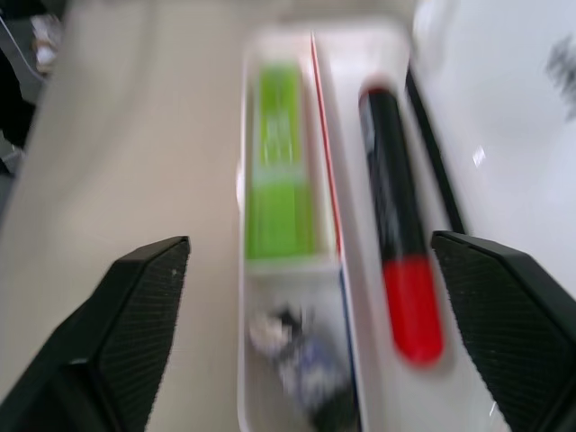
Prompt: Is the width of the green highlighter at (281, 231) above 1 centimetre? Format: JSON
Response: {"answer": true}

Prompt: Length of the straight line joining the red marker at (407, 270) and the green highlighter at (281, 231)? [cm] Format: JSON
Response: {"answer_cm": 5.1}

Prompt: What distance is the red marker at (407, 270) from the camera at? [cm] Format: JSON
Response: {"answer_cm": 13.5}

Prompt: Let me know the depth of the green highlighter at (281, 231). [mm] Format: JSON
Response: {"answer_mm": 146}

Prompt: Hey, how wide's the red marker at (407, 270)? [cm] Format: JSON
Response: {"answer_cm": 1.6}

